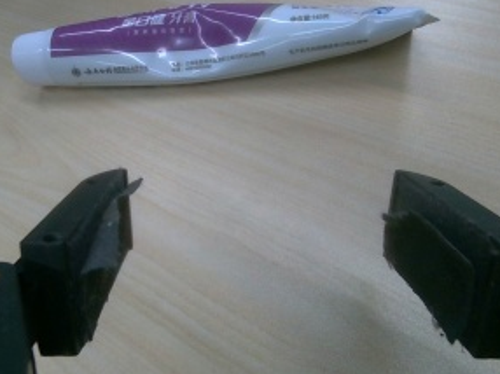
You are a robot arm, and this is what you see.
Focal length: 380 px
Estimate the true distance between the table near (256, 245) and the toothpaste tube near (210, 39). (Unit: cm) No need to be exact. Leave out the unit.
10

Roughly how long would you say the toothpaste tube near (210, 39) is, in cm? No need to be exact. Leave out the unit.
20

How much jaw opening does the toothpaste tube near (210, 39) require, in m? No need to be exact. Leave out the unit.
0.03

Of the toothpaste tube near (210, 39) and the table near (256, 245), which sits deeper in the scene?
toothpaste tube

